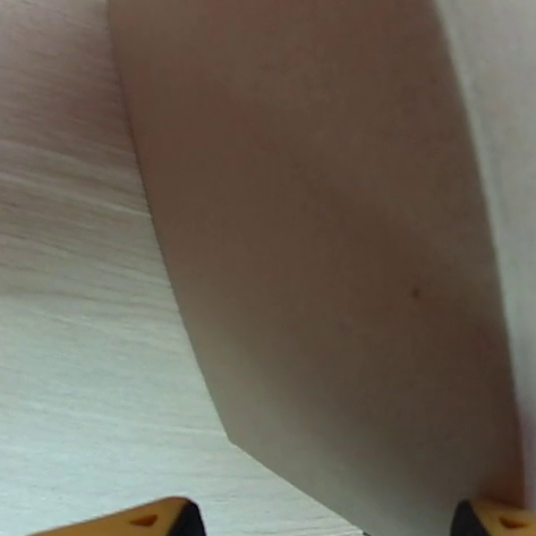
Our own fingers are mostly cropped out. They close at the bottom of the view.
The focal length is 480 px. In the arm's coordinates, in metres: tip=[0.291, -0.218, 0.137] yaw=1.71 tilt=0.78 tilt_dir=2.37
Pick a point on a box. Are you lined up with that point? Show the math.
Box: pixel (400, 143)
Spot straight below the gripper: (142, 391)
Gap right in the picture ≈ 0.001 m
Gap up in the picture ≈ 0.073 m
Picture right, in the arm's axes = (cos(yaw), sin(yaw)) = (cos(1.71), sin(1.71)) = (-0.139, 0.990)
Picture up, in the arm's axes = (-sin(yaw), cos(yaw)) = (-0.990, -0.139)
Move = gap right * picture right + gap up * picture up = 0.001 * (-0.139, 0.990) + 0.073 * (-0.990, -0.139) = (-0.072, -0.009) m
Target = tip + move = (0.291, -0.218) + (-0.072, -0.009) = (0.219, -0.227) m
Distance to move = sqrt((-0.072)^2 + (-0.009)^2) = 0.073 m
Lined up (within 0.02 m)? 0.073 >= 0.02, so no
